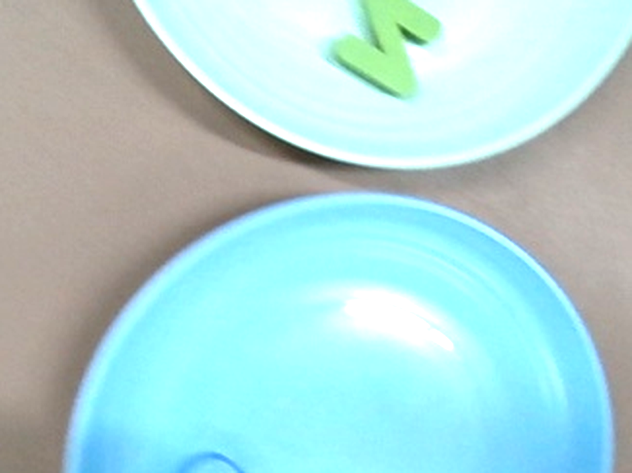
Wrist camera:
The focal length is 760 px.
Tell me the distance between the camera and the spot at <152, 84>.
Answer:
26.5 cm
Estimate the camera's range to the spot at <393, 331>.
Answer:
28.1 cm
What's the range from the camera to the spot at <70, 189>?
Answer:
26.1 cm
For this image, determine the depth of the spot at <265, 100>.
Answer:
25.5 cm
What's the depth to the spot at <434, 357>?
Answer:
28.4 cm
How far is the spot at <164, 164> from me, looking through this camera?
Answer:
26.7 cm
